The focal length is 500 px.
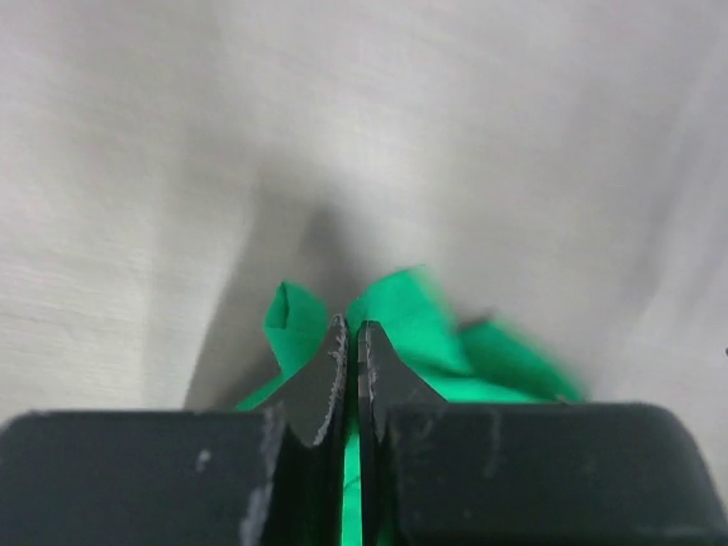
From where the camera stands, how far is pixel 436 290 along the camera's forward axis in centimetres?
26.7

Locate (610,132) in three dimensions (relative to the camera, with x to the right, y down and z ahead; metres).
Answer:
(0.133, -0.075, 0.263)

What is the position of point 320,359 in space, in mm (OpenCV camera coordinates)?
(-10, 19, 111)

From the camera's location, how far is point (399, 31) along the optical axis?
0.21 m

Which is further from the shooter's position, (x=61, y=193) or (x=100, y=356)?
(x=100, y=356)

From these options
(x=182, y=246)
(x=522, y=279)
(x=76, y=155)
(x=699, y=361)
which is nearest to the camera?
(x=76, y=155)

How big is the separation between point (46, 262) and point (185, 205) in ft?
0.20

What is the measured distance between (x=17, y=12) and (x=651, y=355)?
387 millimetres

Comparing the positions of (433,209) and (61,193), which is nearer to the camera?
(61,193)

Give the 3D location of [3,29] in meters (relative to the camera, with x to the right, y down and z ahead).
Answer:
(-0.128, -0.086, 0.175)

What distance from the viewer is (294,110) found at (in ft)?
0.70

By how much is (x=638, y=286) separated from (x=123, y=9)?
0.31 metres

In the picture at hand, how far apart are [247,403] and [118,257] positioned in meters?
0.09

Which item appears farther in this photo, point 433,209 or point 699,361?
point 699,361

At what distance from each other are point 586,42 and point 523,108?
1.75 inches

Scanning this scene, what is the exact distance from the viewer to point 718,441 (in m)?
0.40

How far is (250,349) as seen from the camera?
9.72 inches

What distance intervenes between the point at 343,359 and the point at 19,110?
6.44 inches

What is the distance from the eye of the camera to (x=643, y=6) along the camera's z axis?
0.24 m

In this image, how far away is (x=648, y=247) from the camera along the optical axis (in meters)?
0.30

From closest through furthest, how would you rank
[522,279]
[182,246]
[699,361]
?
[182,246] < [522,279] < [699,361]

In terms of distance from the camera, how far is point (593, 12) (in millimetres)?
236

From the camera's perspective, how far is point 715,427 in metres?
0.39
